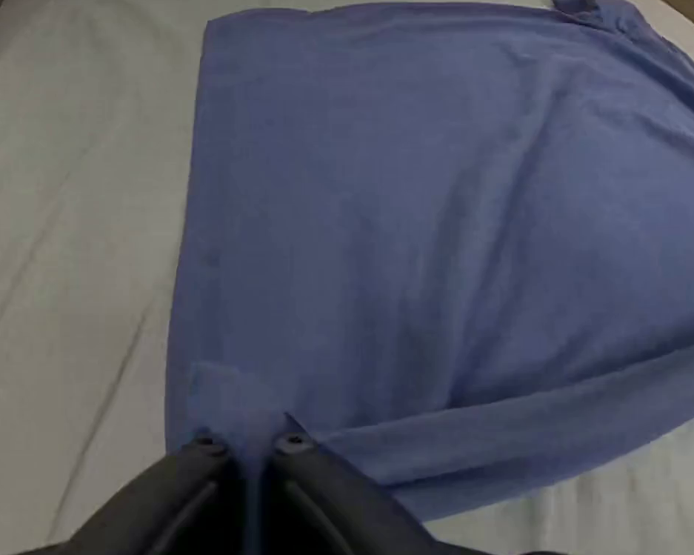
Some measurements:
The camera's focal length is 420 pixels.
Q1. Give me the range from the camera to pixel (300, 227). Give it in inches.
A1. Roughly 9.0 inches.

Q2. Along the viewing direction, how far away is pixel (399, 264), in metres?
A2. About 0.220 metres.

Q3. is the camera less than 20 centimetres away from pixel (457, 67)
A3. No.

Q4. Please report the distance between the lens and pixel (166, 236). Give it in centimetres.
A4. It's about 22.0 centimetres away.

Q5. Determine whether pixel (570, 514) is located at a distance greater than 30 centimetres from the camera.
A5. No.

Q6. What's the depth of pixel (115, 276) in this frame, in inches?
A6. I'd estimate 8.0 inches.

